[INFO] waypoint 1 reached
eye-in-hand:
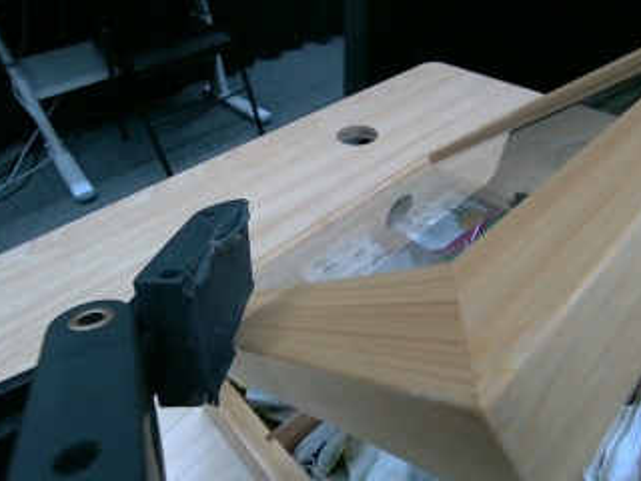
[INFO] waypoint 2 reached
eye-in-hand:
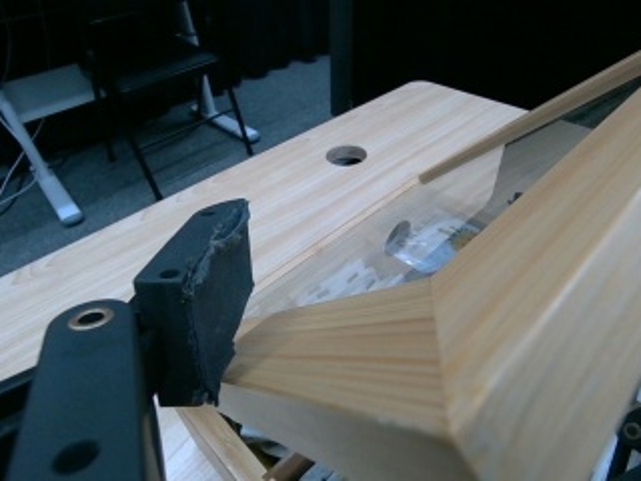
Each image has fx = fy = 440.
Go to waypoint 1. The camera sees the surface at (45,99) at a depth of six feet.
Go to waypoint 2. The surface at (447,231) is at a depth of one foot.
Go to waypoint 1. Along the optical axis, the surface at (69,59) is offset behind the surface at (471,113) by four feet.
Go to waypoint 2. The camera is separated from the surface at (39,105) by six feet.
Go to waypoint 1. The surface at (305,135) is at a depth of two feet.
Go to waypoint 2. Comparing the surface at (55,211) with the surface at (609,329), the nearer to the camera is the surface at (609,329).
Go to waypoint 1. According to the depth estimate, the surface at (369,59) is four feet from the camera.
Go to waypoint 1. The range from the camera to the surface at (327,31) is nine feet.
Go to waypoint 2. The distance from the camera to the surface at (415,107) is two feet.
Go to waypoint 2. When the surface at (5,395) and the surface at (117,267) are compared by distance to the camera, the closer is the surface at (5,395).
